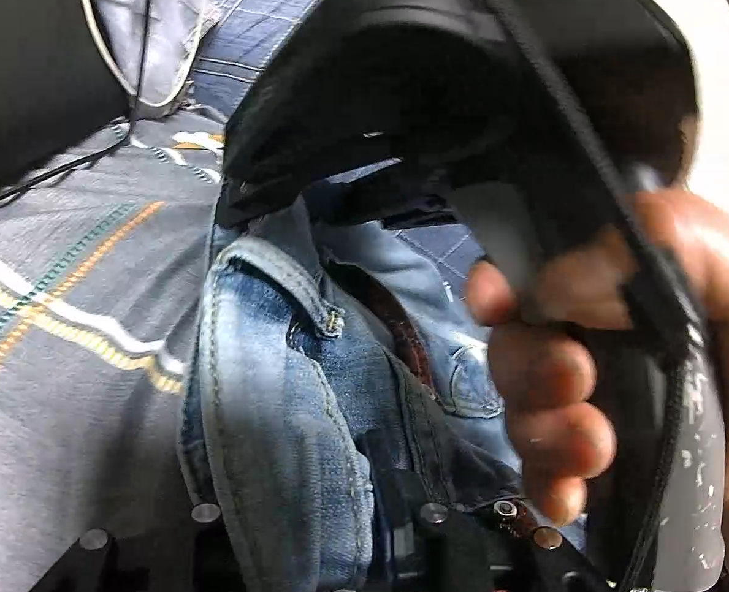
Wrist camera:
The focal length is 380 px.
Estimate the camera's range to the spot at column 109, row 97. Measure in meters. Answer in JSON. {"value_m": 0.191}
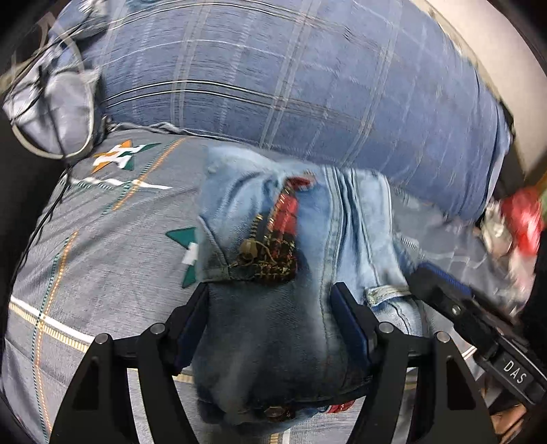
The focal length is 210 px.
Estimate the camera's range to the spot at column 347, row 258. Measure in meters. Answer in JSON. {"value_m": 0.134}
